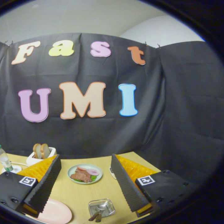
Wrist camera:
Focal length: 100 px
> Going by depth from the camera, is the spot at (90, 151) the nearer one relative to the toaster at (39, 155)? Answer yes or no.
No.
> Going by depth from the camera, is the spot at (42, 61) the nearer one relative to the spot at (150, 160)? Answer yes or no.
Yes.
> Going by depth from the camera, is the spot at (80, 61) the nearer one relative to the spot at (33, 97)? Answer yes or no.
No.
